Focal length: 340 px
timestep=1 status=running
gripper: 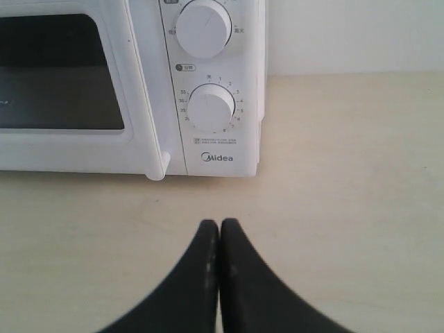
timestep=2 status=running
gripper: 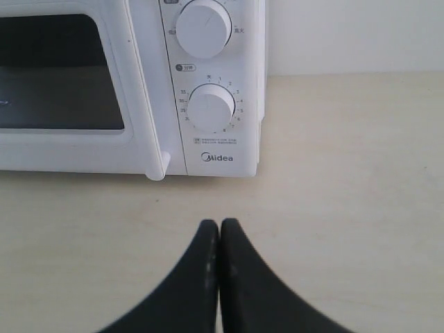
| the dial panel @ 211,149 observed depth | 36.8 centimeters |
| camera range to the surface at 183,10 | 28.1 centimeters |
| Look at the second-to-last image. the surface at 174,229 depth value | 35.6 centimeters |
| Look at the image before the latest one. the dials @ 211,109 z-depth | 32.7 centimeters |
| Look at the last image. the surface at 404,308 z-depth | 27.0 centimeters |
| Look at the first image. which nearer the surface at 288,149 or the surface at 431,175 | the surface at 431,175 |
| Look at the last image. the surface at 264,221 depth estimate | 35.7 centimeters |
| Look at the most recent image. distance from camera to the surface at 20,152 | 41.7 centimeters |
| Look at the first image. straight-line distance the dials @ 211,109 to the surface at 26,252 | 23.6 centimeters |
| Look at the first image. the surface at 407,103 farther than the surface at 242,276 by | 45.7 centimeters |
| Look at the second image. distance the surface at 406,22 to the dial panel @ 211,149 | 43.8 centimeters |
